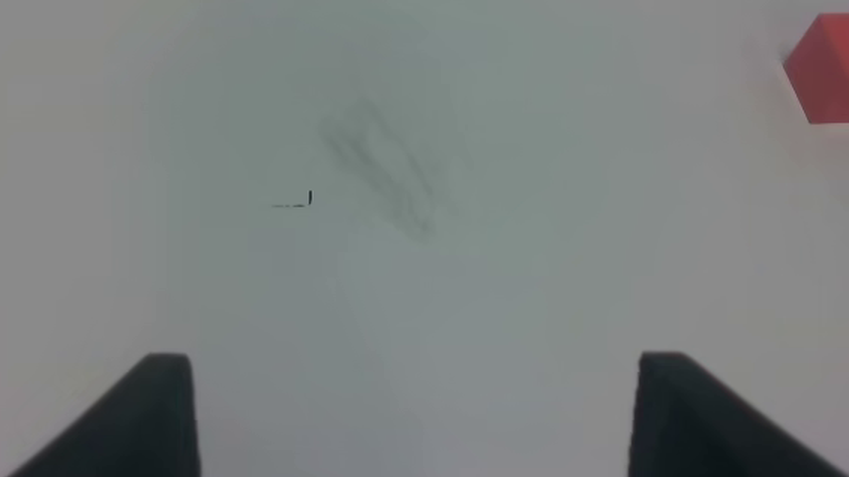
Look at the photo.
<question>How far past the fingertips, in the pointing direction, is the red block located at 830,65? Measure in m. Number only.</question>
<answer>0.341</answer>
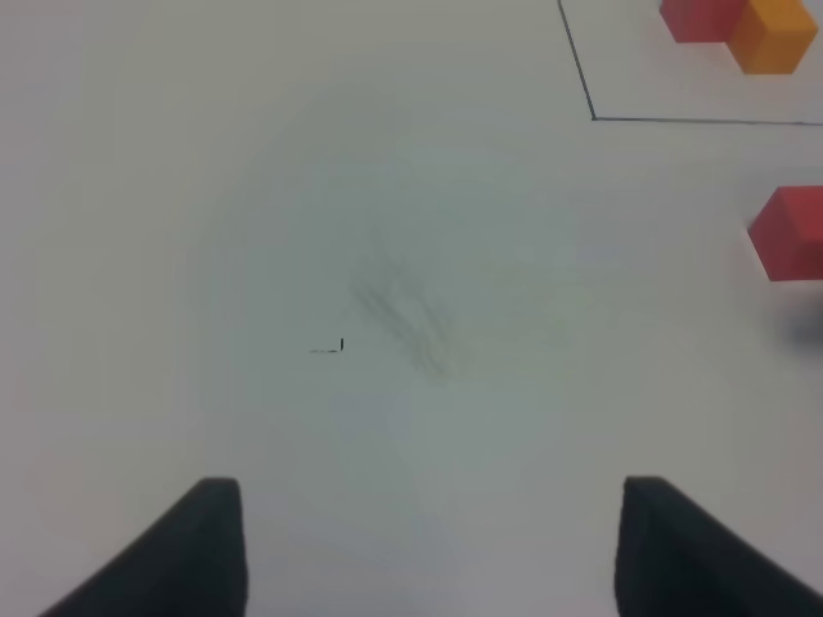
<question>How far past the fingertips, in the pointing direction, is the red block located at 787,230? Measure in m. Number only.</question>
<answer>0.341</answer>
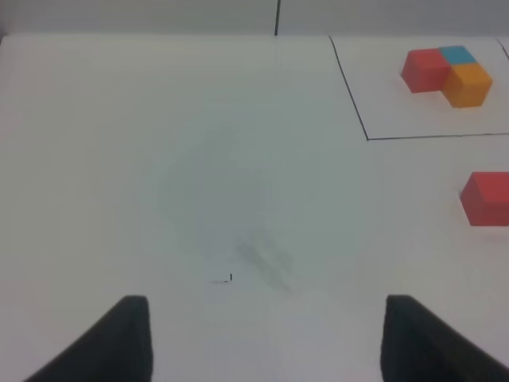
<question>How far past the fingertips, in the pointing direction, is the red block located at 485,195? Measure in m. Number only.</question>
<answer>0.326</answer>
